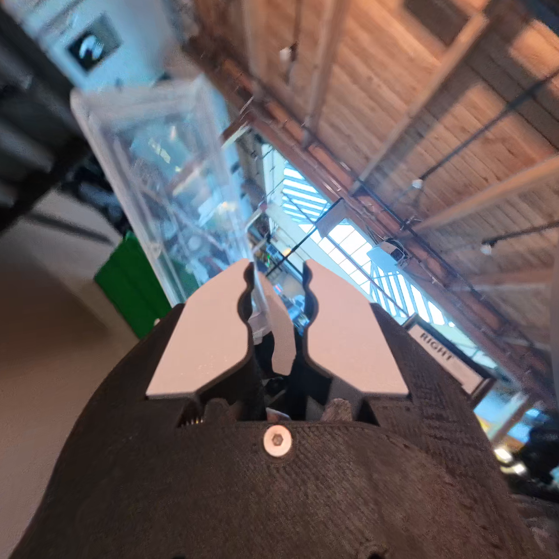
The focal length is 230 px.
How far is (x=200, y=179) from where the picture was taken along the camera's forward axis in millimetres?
140

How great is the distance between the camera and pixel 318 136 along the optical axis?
168.51 inches

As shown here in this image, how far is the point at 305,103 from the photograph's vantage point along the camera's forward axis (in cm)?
387.3

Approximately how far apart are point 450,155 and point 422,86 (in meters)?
0.771

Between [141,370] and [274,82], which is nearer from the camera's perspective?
[141,370]

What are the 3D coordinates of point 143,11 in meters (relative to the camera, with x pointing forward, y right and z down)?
(3.760, -2.173, -4.302)

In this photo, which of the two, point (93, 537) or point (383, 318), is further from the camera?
point (383, 318)

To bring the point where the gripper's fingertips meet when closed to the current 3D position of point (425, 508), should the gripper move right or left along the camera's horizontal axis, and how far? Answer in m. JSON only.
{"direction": "right", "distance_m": 0.026}

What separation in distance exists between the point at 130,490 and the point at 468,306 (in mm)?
5324

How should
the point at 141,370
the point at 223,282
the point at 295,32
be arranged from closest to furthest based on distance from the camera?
the point at 141,370 < the point at 223,282 < the point at 295,32

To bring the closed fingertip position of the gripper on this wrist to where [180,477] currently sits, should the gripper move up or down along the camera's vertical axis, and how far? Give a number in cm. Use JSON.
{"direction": "down", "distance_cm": 4.7}

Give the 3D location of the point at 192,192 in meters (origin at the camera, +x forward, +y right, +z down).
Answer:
(0.141, -0.052, -0.053)

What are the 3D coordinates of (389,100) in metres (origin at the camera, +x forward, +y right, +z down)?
(2.765, 1.296, -2.113)

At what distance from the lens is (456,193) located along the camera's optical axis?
9.808ft

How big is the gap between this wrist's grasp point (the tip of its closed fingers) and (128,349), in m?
0.326

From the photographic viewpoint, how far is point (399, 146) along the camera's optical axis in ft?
10.152

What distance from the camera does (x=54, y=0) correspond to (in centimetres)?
301.2

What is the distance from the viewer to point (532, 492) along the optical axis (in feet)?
0.860

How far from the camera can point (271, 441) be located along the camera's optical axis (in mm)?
51

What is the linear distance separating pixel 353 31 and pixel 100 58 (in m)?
4.026

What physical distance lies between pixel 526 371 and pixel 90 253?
20.142 feet

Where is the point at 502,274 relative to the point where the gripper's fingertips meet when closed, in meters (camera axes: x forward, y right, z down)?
(3.367, 3.337, -0.067)

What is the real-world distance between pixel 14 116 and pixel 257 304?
0.793 feet

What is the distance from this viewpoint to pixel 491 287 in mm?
3622

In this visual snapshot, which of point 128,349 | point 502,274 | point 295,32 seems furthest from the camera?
point 502,274

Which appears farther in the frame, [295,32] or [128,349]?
[295,32]

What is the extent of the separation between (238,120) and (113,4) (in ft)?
7.224
